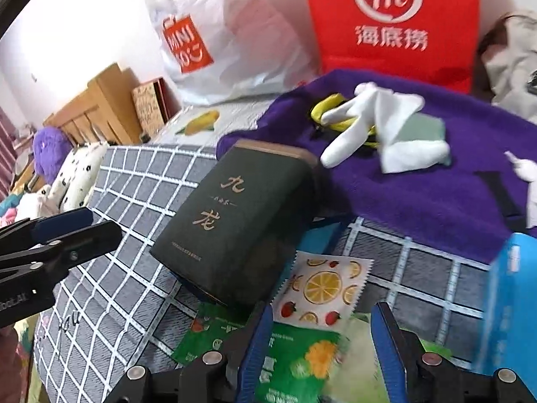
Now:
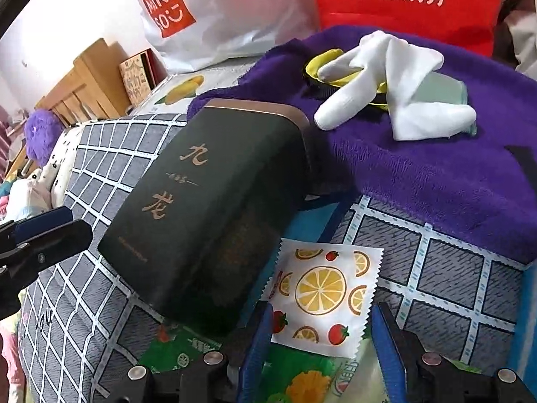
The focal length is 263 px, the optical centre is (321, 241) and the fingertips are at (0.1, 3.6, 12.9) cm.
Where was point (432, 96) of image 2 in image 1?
[413, 135]
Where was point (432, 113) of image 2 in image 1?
[413, 150]
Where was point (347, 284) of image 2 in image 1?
[343, 283]
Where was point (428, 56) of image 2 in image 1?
[410, 102]
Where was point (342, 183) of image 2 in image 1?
[342, 207]
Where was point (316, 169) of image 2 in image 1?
[321, 197]
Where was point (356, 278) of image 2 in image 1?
[350, 280]
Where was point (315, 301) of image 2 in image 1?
[318, 294]
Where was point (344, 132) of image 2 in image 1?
[343, 168]
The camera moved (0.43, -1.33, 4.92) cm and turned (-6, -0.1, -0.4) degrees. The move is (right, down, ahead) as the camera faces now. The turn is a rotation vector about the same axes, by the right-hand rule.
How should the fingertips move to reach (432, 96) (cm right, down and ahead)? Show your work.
In image 1: (413, 135)
Lens distortion: too large to triangulate
Depth by eye ≈ 16.7 cm
Right of the camera ≈ 8.6 cm
Down from the camera ≈ -11.1 cm
From the fingertips = (right, down, depth) − fingertips = (8.6, -11.1, 16.7) − (0.1, 3.6, 12.9) = (8.5, -14.7, 3.8) cm
Would closing now pinch that exact spot? no
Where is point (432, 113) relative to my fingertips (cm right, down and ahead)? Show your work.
In image 1: (413, 150)
Lens distortion: too large to triangulate
Depth by eye ≈ 16.1 cm
Right of the camera ≈ 8.0 cm
Down from the camera ≈ -9.1 cm
From the fingertips = (right, down, depth) − fingertips = (8.0, -9.1, 16.1) − (0.1, 3.6, 12.9) = (7.9, -12.7, 3.2) cm
Would closing now pinch that exact spot? no
